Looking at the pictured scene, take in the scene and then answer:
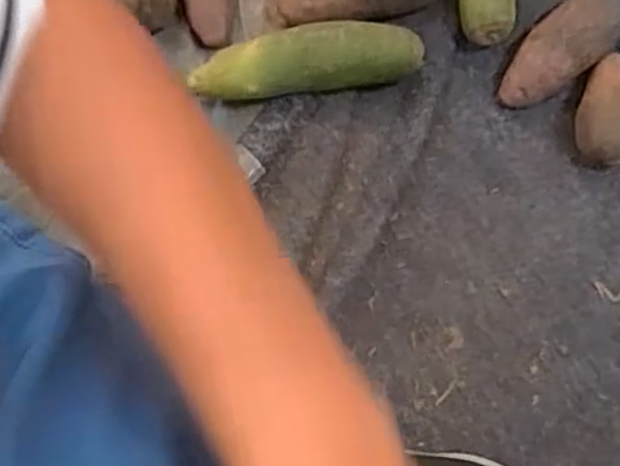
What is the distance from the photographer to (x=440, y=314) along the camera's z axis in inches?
27.19

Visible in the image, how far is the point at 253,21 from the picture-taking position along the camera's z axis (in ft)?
2.528

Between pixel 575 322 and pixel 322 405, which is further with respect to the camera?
pixel 575 322

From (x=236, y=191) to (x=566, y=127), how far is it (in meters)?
0.561

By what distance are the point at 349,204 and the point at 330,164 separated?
0.139ft

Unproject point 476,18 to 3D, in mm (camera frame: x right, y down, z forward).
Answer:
(155, -198, 703)

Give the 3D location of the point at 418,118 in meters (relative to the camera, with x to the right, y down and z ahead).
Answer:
(0.103, -0.107, 0.713)

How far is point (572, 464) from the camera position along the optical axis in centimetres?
65.5

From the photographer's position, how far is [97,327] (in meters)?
0.341

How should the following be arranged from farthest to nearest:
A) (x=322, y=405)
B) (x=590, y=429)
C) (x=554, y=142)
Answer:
1. (x=554, y=142)
2. (x=590, y=429)
3. (x=322, y=405)

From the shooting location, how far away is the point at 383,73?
2.274 ft

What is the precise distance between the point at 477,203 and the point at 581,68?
6.24 inches

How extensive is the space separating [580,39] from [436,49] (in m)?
0.134

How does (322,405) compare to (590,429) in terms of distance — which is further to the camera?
(590,429)

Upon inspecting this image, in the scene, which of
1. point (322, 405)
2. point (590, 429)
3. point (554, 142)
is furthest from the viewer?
point (554, 142)

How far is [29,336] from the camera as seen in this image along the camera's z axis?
12.41 inches

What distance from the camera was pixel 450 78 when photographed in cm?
73.3

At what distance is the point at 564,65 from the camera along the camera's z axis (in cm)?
69.8

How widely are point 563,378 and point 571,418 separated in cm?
3.7

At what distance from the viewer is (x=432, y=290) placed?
27.29 inches

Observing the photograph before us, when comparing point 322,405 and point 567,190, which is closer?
point 322,405

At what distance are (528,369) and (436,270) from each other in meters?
0.123

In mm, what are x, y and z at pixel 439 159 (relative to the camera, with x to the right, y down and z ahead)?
(123, -70, 714)
